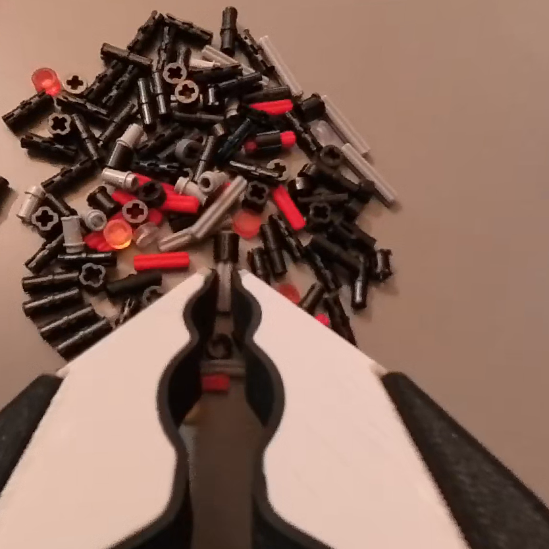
**Question:** Does point (76,189) appear deeper in the image than point (129,467)?
**Answer:** yes

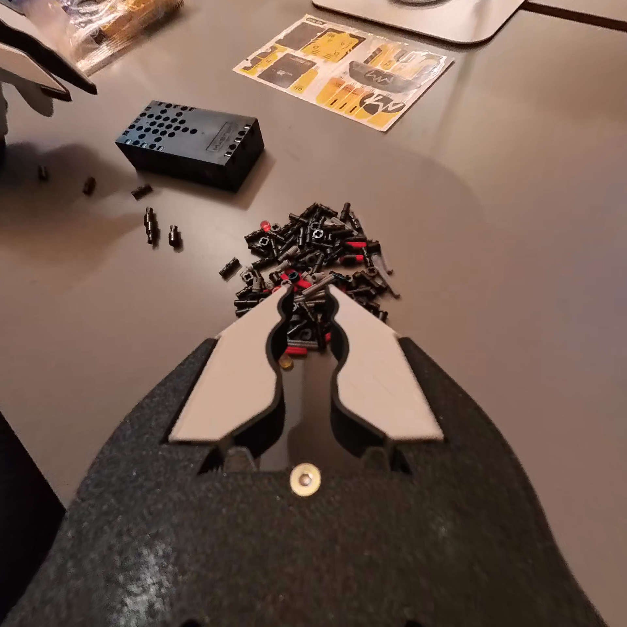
**Question:** Does point (98,100) appear deeper in the image than point (518,173)?
**Answer:** yes

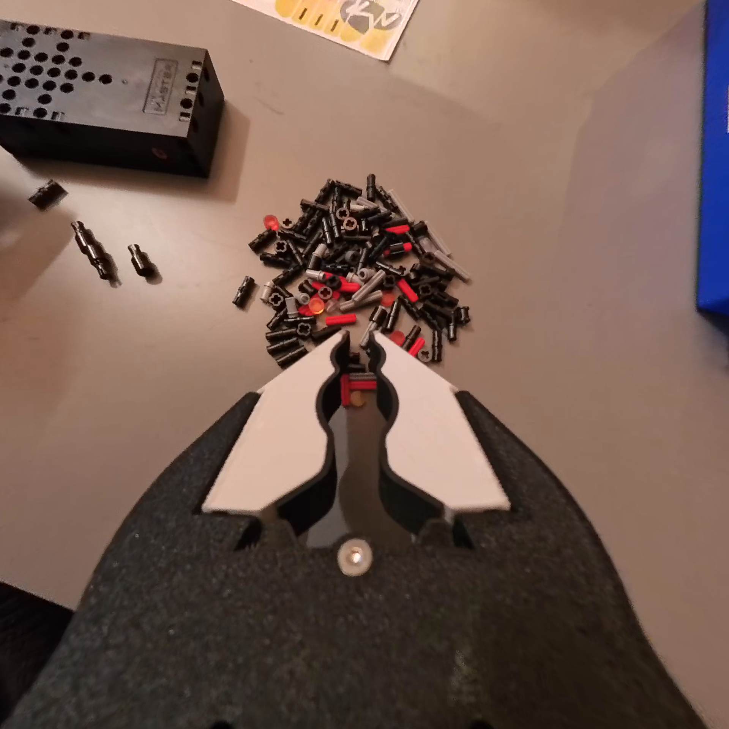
**Question:** Does point (598,596) appear deeper in the image than point (182,212)?
**Answer:** no

